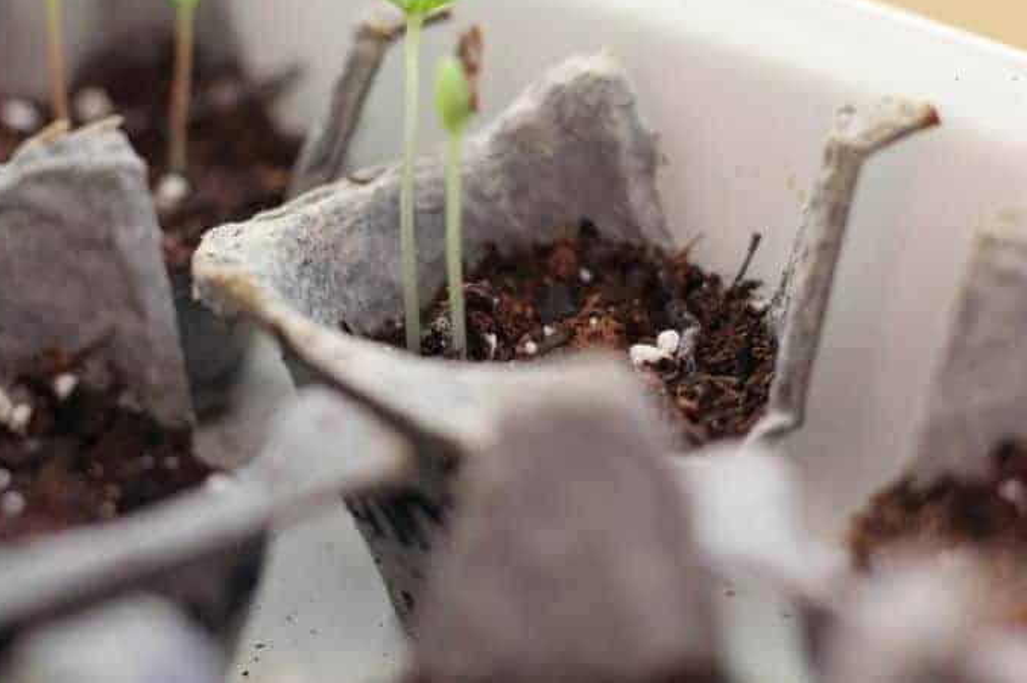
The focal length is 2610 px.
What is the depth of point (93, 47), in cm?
30.0
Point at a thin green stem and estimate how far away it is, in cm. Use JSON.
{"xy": [410, 187], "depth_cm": 21.6}
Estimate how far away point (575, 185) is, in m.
0.237
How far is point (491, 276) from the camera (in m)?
0.234
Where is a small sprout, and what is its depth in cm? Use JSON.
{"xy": [410, 146], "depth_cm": 21.3}
